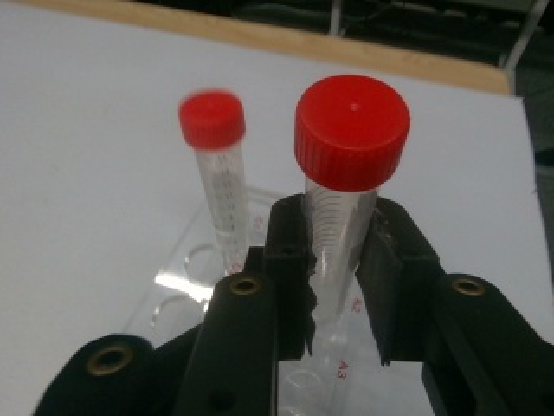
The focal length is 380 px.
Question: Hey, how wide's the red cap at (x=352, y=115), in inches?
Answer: About 0.6in.

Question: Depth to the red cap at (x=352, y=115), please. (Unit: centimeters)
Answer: That's 5.4cm.

